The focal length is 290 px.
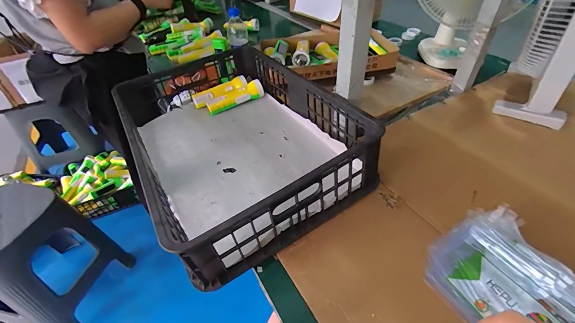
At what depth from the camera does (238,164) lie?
676 mm

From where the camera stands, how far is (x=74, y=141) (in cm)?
204.2

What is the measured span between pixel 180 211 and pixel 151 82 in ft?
1.407

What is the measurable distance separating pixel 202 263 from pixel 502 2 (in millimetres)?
848

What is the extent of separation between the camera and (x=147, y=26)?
1.328 m

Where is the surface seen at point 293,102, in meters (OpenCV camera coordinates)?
(0.015, -0.154, 0.766)

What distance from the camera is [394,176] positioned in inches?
23.44

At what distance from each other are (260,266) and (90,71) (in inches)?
30.19

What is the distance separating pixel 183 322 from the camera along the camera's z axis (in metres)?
1.220

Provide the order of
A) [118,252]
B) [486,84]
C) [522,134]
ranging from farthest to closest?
[118,252], [486,84], [522,134]

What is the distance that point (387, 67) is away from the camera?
0.907m

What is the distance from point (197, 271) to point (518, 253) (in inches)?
18.78

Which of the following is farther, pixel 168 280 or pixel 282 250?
pixel 168 280

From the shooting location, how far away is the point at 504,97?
2.616 feet

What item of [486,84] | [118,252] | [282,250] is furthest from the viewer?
[118,252]

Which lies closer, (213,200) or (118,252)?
(213,200)

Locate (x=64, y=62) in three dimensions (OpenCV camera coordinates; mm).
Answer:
(-602, -268, 789)

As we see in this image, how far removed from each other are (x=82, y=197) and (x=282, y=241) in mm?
1483

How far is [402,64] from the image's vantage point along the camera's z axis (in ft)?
3.213

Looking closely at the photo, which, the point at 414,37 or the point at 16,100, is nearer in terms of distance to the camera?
the point at 414,37

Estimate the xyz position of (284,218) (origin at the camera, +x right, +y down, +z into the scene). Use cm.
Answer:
(-0.5, 9.0, 46.6)

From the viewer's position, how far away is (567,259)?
45.7 cm

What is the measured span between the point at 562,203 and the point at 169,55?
4.111 ft
